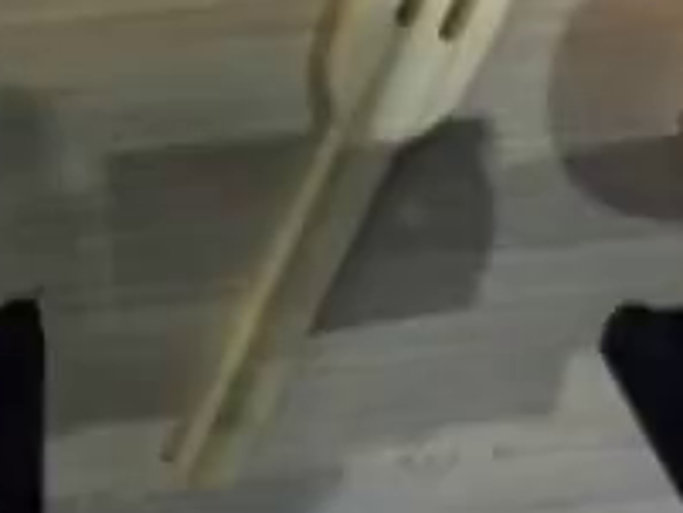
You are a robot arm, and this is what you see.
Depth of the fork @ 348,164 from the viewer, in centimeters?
22.4 cm
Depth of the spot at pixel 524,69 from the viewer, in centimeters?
23.0 cm
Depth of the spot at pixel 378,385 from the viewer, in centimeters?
25.0 cm
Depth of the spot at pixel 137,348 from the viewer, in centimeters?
22.6 cm
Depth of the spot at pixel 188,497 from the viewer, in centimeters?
24.5 cm
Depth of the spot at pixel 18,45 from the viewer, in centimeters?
19.3 cm
